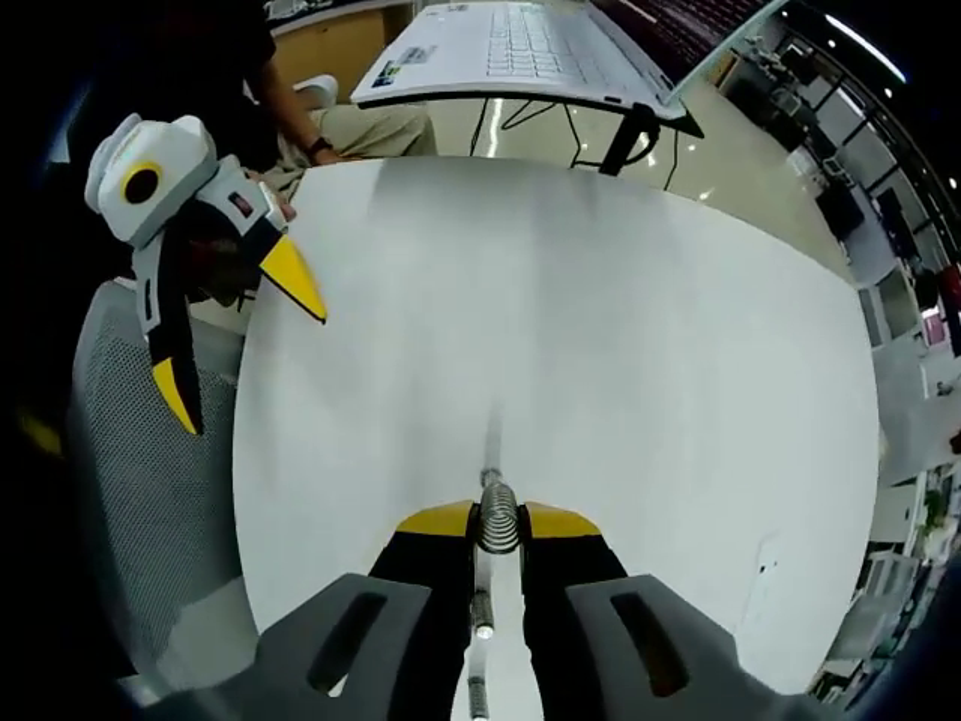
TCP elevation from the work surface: 4 inches
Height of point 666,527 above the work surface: 0 inches
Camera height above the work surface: 10 inches
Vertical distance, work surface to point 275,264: 5 inches
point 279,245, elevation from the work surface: 5 inches
